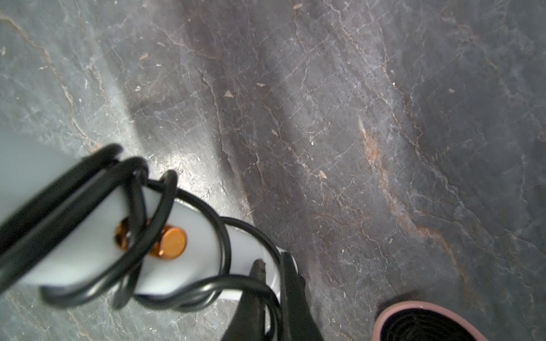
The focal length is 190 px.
Relative to the gripper, the fine perforated metal grille at 414,324 is on the right.
Measured along the approach axis, the fingertips are short of the fine perforated metal grille at 414,324 by 1.4 centimetres.
